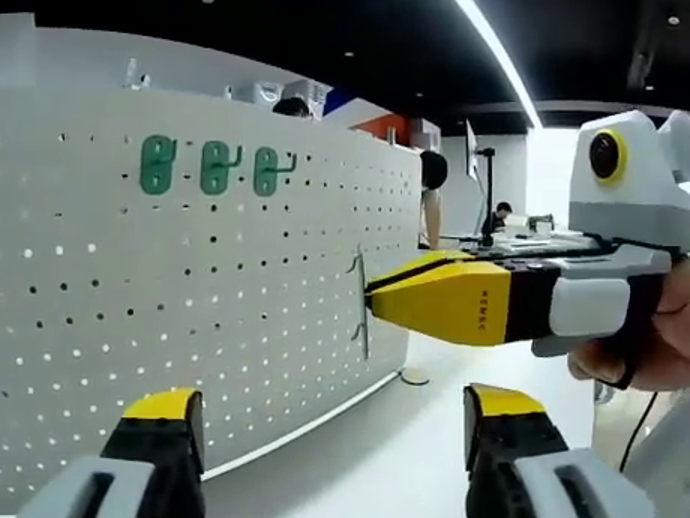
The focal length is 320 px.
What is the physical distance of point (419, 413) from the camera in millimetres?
417

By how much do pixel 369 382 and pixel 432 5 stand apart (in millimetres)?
3023

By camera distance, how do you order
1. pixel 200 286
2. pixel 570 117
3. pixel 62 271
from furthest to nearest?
pixel 570 117, pixel 200 286, pixel 62 271

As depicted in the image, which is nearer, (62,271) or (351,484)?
(62,271)

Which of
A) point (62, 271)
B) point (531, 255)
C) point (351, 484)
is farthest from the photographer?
point (351, 484)

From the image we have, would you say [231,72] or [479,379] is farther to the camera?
[231,72]

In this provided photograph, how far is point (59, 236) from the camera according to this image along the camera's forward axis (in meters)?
0.150

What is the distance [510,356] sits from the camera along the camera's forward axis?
57.9 cm

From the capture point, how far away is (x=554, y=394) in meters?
0.421

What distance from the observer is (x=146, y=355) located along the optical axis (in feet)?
0.694

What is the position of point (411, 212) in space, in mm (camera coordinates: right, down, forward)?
(104, -72, 484)

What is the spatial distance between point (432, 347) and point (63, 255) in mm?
643

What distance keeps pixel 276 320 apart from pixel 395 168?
26.6 centimetres

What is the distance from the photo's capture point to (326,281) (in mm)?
359

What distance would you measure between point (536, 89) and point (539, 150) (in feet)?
4.381

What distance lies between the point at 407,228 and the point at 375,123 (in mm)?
4137

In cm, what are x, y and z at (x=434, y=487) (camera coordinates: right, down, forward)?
(10.0, 25.1, 27.3)

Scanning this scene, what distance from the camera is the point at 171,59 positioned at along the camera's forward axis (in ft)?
6.873

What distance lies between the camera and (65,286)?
157 mm

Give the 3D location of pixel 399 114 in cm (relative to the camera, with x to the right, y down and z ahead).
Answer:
(87.5, -223.5, 455.1)

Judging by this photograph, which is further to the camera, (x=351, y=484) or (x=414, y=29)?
(x=414, y=29)

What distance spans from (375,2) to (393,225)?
273.3cm

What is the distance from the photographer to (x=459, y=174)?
5.128 m
